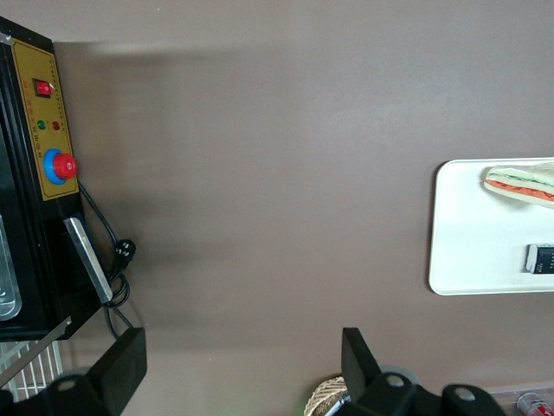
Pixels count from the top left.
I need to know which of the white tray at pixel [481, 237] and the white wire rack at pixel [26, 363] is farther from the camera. the white tray
